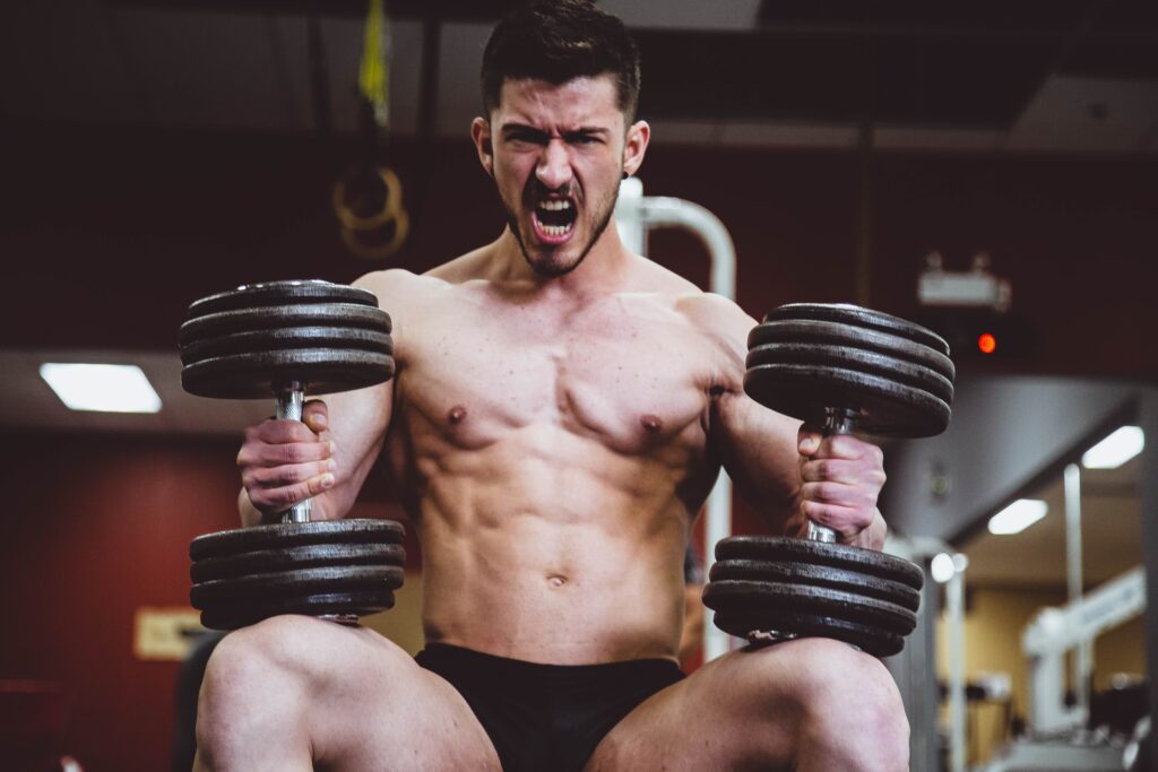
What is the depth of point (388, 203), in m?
4.816
